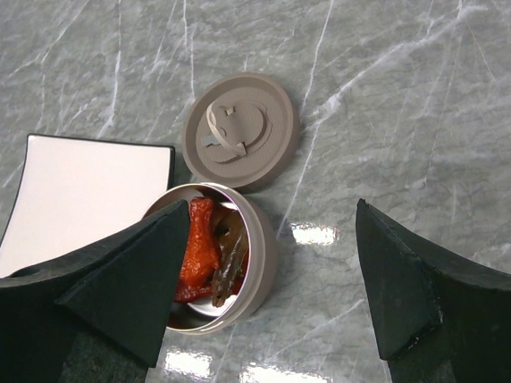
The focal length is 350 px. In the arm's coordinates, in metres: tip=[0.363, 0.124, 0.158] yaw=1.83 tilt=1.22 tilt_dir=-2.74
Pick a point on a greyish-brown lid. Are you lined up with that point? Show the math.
Greyish-brown lid: at (241, 132)
Where the gripper would land if lowered straight down: (343, 243)
Gap right in the image ≈ -0.085 m
Gap up in the image ≈ 0.100 m
Image right, in the arm's axes = (cos(yaw), sin(yaw)) = (cos(1.83), sin(1.83)) = (-0.256, 0.967)
Image up, in the arm's axes = (-sin(yaw), cos(yaw)) = (-0.967, -0.256)
Move = gap right × image right + gap up × image up = -0.085 × (-0.256, 0.967) + 0.100 × (-0.967, -0.256) = (-0.075, -0.108) m
Goal = tip + move = (0.363, 0.124) + (-0.075, -0.108) = (0.288, 0.016) m
Length of the move = √((-0.075)² + (-0.108)²) = 0.131 m
Lined up (within 0.02 m)? 0.131 ≥ 0.02, so no
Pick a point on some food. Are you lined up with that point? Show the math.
Food: at (215, 262)
Where the gripper would land if lowered straight down: (343, 243)
Gap right in the image ≈ -0.088 m
Gap up in the image ≈ -0.016 m
Image right, in the arm's axes = (cos(yaw), sin(yaw)) = (cos(1.83), sin(1.83)) = (-0.256, 0.967)
Image up, in the arm's axes = (-sin(yaw), cos(yaw)) = (-0.967, -0.256)
Move = gap right × image right + gap up × image up = -0.088 × (-0.256, 0.967) + (-0.016) × (-0.967, -0.256) = (0.038, -0.081) m
Goal = tip + move = (0.363, 0.124) + (0.038, -0.081) = (0.401, 0.043) m
Length of the move = √(0.038² + (-0.081)²) = 0.089 m
Lined up (within 0.02 m)? 0.089 ≥ 0.02, so no
